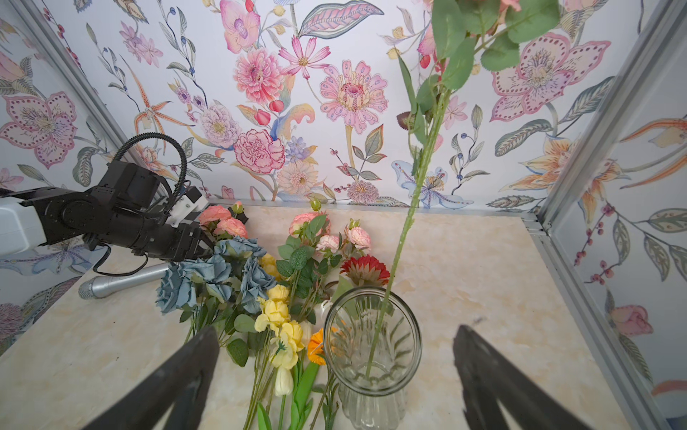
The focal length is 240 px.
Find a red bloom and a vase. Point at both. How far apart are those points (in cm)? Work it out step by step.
Red bloom: pixel (366, 271), depth ≈ 47.1 cm
Vase: pixel (344, 354), depth ≈ 25.8 cm
Gap in the image plane ≈ 5.9 cm
Depth gap = 47.1 − 25.8 = 21.3 cm
Total distance = √(gap in the image plane² + depth gap²) = √(5.9² + 21.3²) = 22.1 cm
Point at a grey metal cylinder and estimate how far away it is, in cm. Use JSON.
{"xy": [98, 287], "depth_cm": 54.3}
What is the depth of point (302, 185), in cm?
71.6
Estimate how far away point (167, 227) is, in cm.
44.1
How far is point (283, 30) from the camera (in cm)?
48.1
